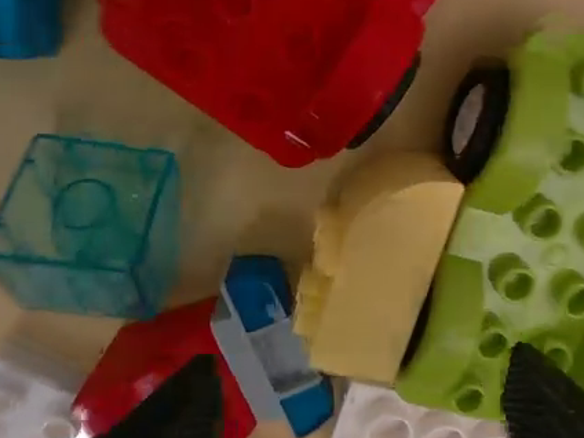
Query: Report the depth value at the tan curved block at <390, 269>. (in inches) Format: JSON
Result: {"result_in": 4.5}
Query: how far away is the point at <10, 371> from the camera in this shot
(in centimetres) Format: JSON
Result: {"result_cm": 15.1}
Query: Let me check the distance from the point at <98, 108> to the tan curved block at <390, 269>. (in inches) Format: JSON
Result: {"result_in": 3.2}
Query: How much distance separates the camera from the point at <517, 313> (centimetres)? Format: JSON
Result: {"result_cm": 12.4}
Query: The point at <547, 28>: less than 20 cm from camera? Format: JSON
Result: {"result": true}
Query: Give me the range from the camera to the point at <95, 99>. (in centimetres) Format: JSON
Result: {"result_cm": 13.7}
